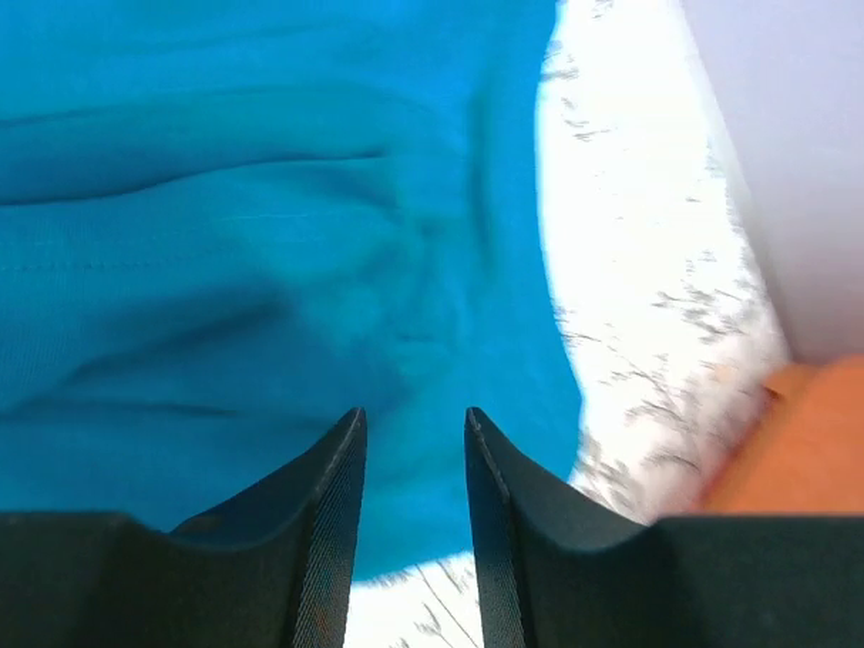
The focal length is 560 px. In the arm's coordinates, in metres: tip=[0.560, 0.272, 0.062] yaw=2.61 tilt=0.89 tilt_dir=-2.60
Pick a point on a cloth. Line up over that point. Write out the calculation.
Cloth: at (249, 217)
Going straight down, the gripper lands at: (369, 400)
Error right in the image ≈ -0.036 m
Error up in the image ≈ 0.053 m
Image right, in the arm's axes = (cos(yaw), sin(yaw)) = (cos(2.61), sin(2.61)) = (-0.862, 0.507)
Image up, in the arm's axes = (-sin(yaw), cos(yaw)) = (-0.507, -0.862)
Move = error right * image right + error up * image up = -0.036 * (-0.862, 0.507) + 0.053 * (-0.507, -0.862) = (0.004, -0.064) m
Target = tip + move = (0.560, 0.272) + (0.004, -0.064) = (0.564, 0.208) m
Length of the move = sqrt(0.004^2 + (-0.064)^2) = 0.064 m
Lined up before moving (within 0.02 m)? 0.064 >= 0.02, so no
